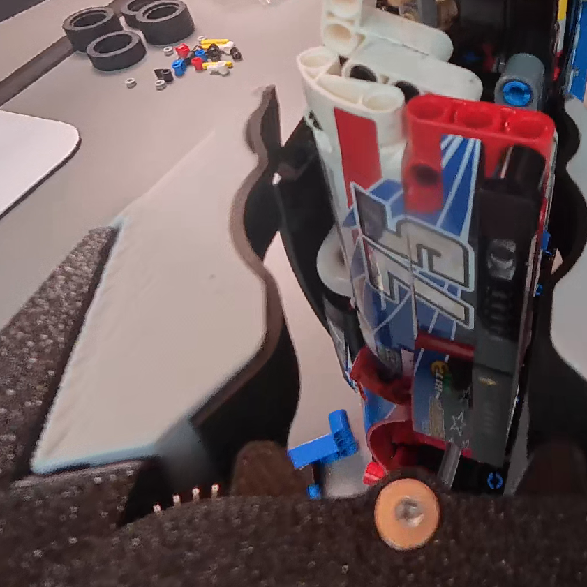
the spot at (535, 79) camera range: 0.08 m
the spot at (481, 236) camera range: 0.09 m
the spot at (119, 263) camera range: 0.09 m
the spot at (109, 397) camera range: 0.08 m
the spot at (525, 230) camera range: 0.08 m
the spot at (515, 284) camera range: 0.09 m
